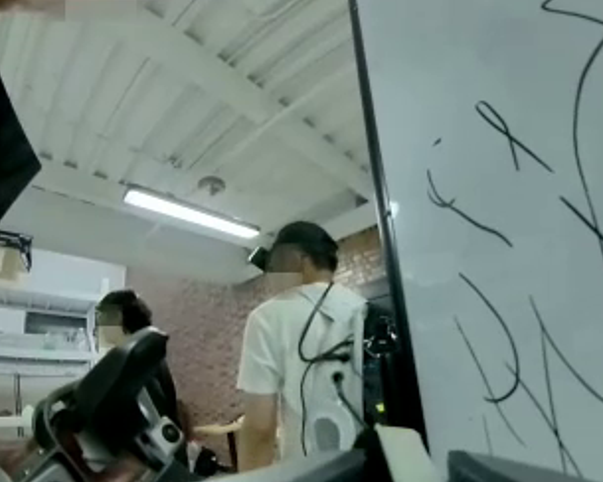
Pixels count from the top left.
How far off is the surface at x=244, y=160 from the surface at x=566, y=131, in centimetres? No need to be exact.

Somewhere around 279 centimetres.

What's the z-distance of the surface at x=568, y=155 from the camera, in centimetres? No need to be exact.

8 centimetres, roughly.

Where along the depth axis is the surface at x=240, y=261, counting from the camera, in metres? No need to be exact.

The surface at x=240, y=261 sits about 4.28 metres away.

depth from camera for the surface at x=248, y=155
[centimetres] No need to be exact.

That's 267 centimetres.

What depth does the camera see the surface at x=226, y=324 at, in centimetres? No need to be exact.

Maybe 431 centimetres.

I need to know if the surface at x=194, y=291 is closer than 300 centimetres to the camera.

No

